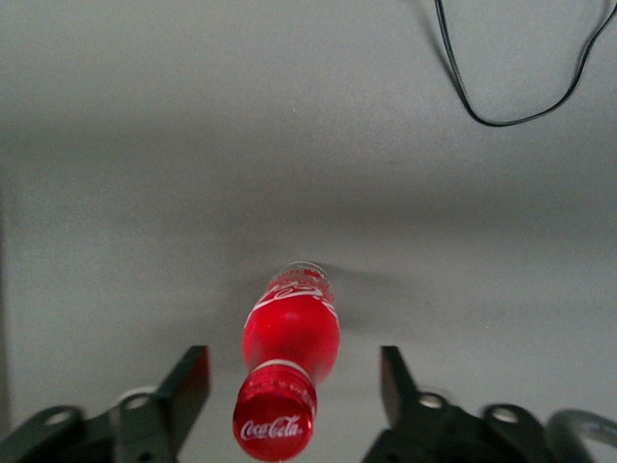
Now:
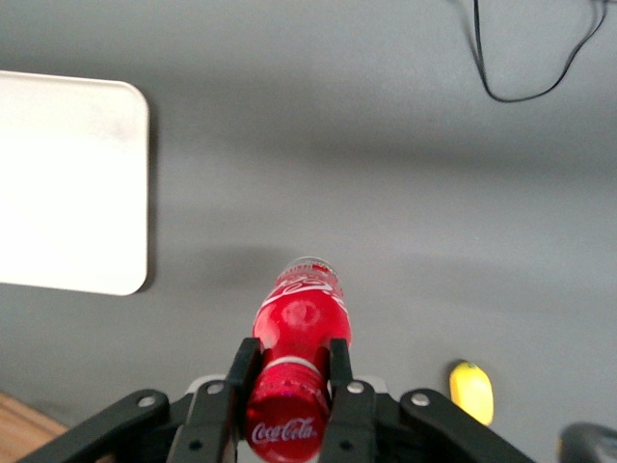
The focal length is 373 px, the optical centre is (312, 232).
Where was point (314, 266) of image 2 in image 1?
moved
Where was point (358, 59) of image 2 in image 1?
[278, 87]
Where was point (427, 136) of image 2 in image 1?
[393, 186]
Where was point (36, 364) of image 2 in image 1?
out of view
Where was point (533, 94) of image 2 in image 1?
[537, 111]
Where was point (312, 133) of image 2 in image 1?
[224, 199]
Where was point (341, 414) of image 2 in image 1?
on the gripper
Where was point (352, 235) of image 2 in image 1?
hidden
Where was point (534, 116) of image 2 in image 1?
[543, 142]
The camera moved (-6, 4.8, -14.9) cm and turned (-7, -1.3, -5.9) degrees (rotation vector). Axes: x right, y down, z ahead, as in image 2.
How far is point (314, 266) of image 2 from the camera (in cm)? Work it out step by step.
In image 1: it moved, so can't triangulate
Estimated depth ≈ 20.9 cm
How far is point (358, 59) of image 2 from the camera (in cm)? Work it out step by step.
In image 1: (278, 87)
Lens distortion: small
With the camera's turn undone = (278, 87) rotated by (7, 1.3, 5.9) degrees = (303, 29)
Disparity in x = 303 - 358 = -55 px
Pixels from centre = 303 - 312 = -9 px
Depth = (focal length * move right - pixels from centre * move ahead) / disparity = (373 * (-6) - (-9) * (-14.9)) / (-55) = (-2238 - 134.1) / (-55) = -2372.1 / (-55) = 43.1 cm
